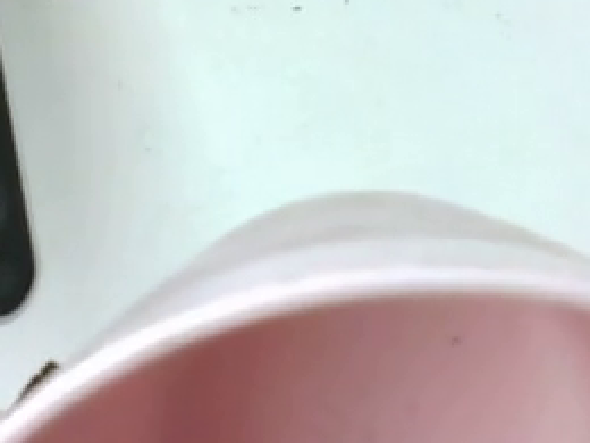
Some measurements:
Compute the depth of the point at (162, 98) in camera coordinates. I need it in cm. 80.4 centimeters from the camera.
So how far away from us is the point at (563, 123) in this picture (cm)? 75.8 centimeters from the camera.
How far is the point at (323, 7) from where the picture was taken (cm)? 88.2 centimeters, roughly.
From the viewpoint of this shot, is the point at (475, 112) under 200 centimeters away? yes
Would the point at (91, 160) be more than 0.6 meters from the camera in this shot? yes
